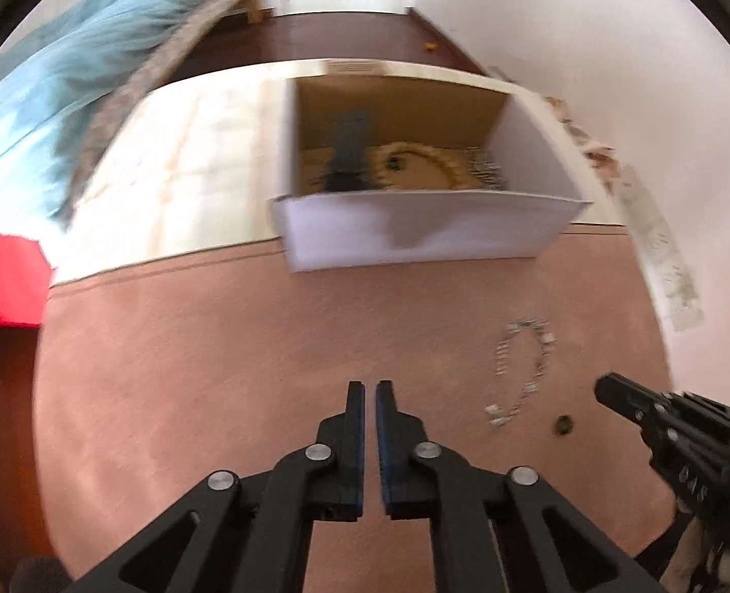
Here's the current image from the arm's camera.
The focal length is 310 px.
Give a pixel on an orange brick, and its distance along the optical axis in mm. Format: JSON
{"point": null, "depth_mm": null}

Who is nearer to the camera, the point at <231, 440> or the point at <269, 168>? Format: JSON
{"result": "point at <231, 440>"}

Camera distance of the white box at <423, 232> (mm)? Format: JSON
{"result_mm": 168}

